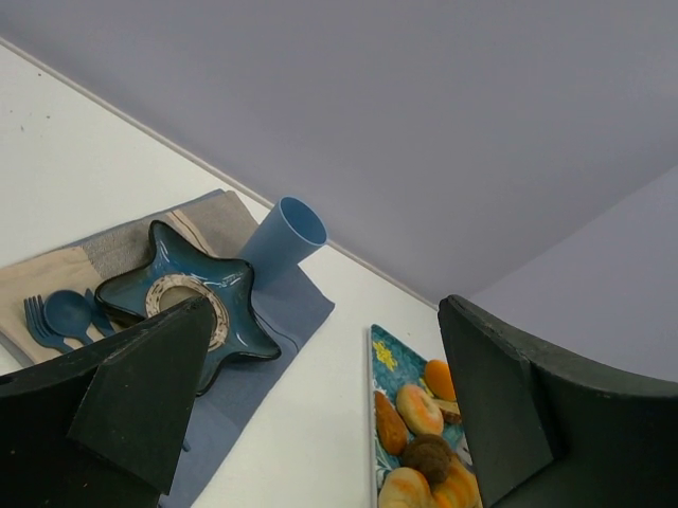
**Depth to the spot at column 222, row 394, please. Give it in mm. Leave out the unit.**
447

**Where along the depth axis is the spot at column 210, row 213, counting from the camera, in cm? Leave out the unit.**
62.3

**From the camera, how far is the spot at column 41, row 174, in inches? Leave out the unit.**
18.0

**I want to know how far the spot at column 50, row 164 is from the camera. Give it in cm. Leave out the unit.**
47.5

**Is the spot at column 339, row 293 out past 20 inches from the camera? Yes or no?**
yes

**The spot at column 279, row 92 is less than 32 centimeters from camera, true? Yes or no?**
no

